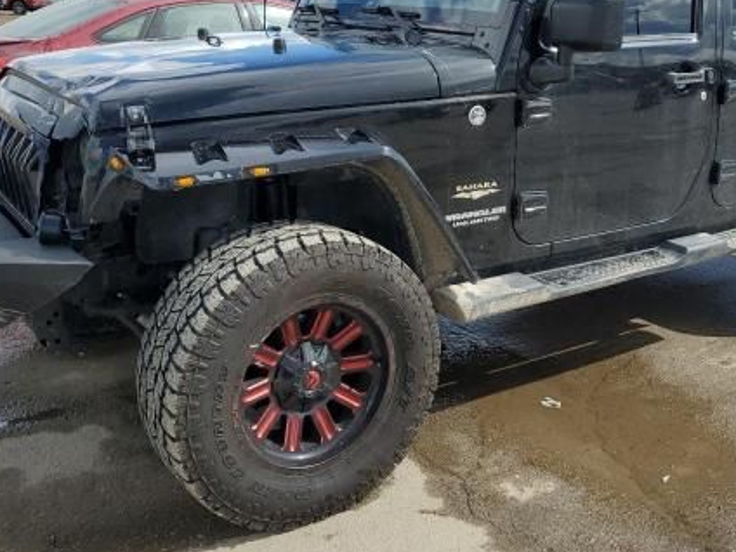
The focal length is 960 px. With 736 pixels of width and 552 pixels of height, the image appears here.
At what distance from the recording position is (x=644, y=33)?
12.3ft

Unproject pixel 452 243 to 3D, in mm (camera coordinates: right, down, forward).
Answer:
(296, -113, 3348)

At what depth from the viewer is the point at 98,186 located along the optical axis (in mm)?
2892

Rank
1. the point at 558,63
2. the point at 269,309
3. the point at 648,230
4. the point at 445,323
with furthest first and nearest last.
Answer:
the point at 445,323, the point at 648,230, the point at 558,63, the point at 269,309

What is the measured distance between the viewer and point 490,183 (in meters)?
3.48

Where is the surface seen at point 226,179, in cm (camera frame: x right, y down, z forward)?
(-41, -28, 279)

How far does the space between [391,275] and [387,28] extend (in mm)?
1144

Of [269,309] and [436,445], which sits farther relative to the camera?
[436,445]

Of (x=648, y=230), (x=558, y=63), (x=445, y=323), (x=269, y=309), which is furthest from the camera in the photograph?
(x=445, y=323)

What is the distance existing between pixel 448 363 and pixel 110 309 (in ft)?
5.58

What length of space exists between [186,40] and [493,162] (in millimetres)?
1424

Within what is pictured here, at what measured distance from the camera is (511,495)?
3.35 m

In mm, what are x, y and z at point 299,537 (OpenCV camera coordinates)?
(-218, 836, 3130)

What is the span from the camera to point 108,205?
2.91 metres

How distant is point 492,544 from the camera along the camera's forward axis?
10.0 ft

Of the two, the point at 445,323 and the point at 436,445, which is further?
the point at 445,323

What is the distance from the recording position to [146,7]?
24.4 ft

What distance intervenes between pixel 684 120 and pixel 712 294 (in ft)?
5.92

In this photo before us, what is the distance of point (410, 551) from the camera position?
120 inches

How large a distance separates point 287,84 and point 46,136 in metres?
0.81

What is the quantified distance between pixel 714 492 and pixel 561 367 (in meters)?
1.18

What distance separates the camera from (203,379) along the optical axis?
283 cm

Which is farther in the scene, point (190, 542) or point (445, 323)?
point (445, 323)
